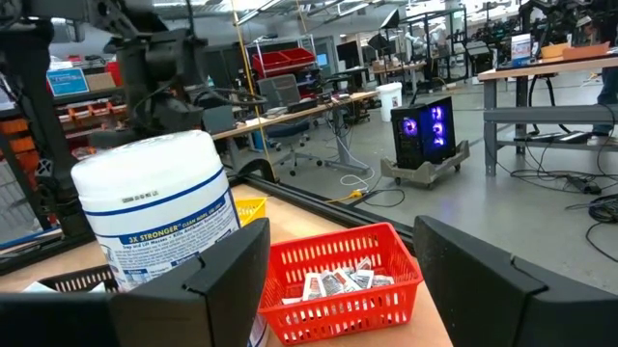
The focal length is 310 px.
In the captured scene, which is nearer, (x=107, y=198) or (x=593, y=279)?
(x=107, y=198)

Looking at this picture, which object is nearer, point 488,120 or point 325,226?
point 325,226

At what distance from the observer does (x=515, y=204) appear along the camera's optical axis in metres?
1.841

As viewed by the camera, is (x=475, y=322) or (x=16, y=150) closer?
(x=475, y=322)

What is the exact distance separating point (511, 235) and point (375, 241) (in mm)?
1545

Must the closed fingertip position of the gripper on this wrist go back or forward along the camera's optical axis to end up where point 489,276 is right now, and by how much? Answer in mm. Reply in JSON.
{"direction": "back", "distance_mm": 42}

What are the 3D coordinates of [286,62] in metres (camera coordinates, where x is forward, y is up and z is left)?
(3.429, 1.245, 0.252)

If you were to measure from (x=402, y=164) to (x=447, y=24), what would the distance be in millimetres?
3186

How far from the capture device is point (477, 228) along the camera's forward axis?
1.690 meters

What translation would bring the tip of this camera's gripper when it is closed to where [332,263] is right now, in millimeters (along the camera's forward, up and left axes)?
(264, -88, -17)

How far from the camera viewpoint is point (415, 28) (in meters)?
4.655

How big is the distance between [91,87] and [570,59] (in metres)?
2.517

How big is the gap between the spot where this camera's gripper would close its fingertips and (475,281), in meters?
0.047

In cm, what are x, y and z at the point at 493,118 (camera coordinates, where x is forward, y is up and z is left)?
(211.8, 39.1, -126.3)

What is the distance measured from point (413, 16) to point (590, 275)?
4.324m

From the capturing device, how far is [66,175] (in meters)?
0.590

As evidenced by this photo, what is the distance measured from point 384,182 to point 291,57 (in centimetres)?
186.2

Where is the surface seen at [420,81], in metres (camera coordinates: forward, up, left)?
(4.744, 1.432, -1.698)

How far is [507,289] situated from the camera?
62 mm

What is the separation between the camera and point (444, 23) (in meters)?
4.524

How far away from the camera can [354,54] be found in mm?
4529

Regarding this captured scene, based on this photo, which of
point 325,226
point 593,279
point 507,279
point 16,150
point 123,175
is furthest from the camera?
point 16,150

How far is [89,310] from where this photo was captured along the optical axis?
3.5cm

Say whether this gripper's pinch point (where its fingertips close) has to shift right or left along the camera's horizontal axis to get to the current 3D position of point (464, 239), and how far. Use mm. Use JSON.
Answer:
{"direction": "right", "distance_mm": 31}

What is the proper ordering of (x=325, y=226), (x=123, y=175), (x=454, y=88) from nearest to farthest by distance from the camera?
(x=123, y=175)
(x=325, y=226)
(x=454, y=88)

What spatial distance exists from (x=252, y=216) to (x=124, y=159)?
0.326m

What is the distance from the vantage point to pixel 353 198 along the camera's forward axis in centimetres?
238.1
